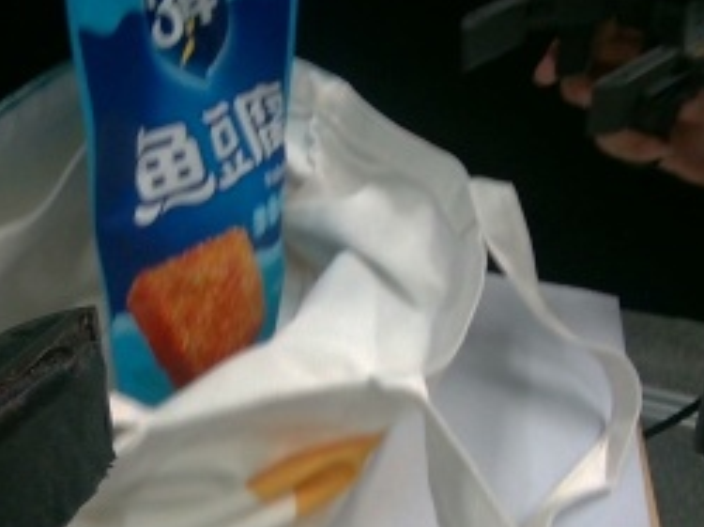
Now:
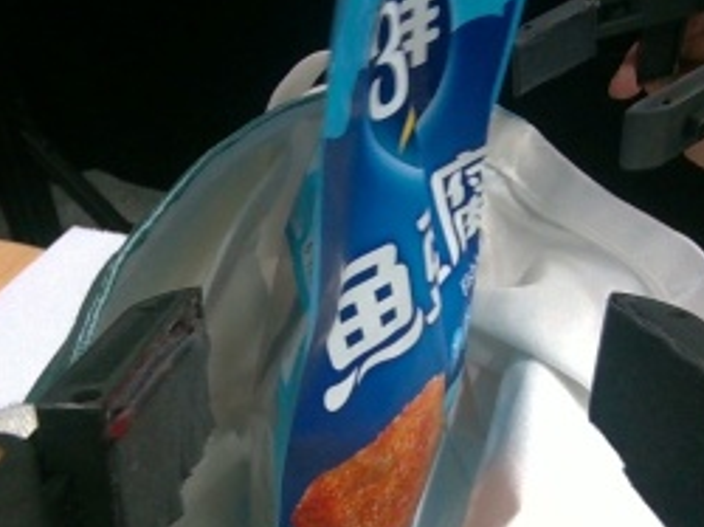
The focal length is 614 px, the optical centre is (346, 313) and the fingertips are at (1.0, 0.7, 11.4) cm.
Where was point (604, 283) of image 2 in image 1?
[409, 203]
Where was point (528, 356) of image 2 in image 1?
[342, 248]
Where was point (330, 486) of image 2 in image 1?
[154, 284]
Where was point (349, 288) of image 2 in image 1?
[151, 148]
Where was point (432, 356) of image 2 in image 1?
[232, 213]
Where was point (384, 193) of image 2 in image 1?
[172, 92]
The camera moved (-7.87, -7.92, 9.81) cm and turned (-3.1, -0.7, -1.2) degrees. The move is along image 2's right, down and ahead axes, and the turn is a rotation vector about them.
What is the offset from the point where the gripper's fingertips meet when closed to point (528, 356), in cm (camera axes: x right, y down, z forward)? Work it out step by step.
In image 1: (342, 248)
Lens distortion: small
Corrected for the turn = (342, 248) rotated by (3.1, 0.7, 1.2) degrees = (351, 214)
Parallax in x = 351 - 528 = -177 px
Pixels from centre = 351 - 346 = 5 px
Depth = (focal length · move right - pixels from centre · move ahead) / parallax = (614 · (-7.87) - 5 · 9.81) / (-177) = (-4832.18 - 49.05) / (-177) = -4881.23 / (-177) = 27.6 cm
Right of the camera = (x - centre x) · depth / focal length = (528 - 346) · 27.6 / 614 = 8.2 cm
Down from the camera = (y - centre y) · depth / focal length = (356 - 313) · 27.6 / 614 = 1.9 cm
From the fingertips = (right, down, depth) - fingertips = (8.2, 1.9, 27.6) - (1.0, 0.7, 11.4) = (7.2, 1.2, 16.2) cm
If I closed now, would that point be between the fingertips? no
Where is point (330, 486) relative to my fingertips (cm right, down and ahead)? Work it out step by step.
In image 1: (154, 284)
Lens distortion: small
Corrected for the turn = (154, 284) rotated by (3.1, 0.7, 1.2) degrees = (162, 247)
Parallax in y = 247 - 486 = -239 px
Pixels from centre = 247 - 313 = -66 px
Depth = (focal length · move down - pixels from centre · move ahead) / parallax = (614 · (-7.92) - (-66) · 9.81) / (-239) = (-4862.88 - (-647.46)) / (-239) = -4215.42 / (-239) = 17.6 cm
Right of the camera = (x - centre x) · depth / focal length = (330 - 346) · 17.6 / 614 = -0.5 cm
Down from the camera = (y - centre y) · depth / focal length = (486 - 313) · 17.6 / 614 = 5.0 cm
From the fingertips = (right, down, depth) - fingertips = (-0.5, 5.0, 17.6) - (1.0, 0.7, 11.4) = (-1.5, 4.3, 6.2) cm
If I closed now, would that point be between the fingertips? no
